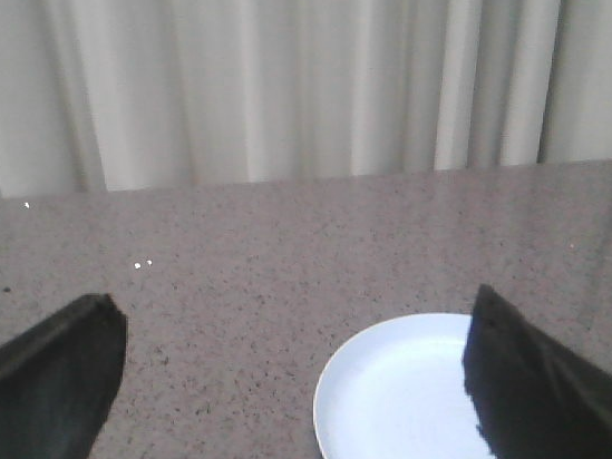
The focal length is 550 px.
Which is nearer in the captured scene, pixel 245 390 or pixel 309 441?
pixel 309 441

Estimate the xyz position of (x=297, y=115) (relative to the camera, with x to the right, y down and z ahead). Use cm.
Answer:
(-1.1, -14.2, 67.7)

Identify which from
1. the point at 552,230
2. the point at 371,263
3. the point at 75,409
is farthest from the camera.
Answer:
the point at 552,230

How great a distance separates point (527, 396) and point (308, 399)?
11.85 inches

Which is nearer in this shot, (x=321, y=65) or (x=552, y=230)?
(x=552, y=230)

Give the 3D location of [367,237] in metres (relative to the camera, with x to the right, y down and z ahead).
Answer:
(0.063, 0.008, 0.559)

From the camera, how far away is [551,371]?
83 millimetres

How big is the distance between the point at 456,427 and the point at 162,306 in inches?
10.06

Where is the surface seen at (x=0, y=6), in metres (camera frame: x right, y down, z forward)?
(-0.331, -0.242, 0.585)

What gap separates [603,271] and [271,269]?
0.967 ft

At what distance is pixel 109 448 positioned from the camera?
13.57 inches

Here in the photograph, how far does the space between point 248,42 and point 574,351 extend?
1.484 feet

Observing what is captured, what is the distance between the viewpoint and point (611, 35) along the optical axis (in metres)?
0.65

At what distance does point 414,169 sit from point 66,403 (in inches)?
26.19

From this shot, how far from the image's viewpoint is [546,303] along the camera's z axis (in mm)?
453

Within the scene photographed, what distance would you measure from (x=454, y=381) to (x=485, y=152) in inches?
16.26

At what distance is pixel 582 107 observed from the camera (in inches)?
27.43

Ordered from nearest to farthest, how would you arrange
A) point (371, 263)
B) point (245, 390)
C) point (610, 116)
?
point (245, 390) < point (371, 263) < point (610, 116)

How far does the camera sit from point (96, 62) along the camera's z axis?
61.7 centimetres

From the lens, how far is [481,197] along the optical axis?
0.63 meters

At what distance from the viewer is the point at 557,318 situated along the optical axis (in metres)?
0.44

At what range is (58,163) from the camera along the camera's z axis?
26.91 inches
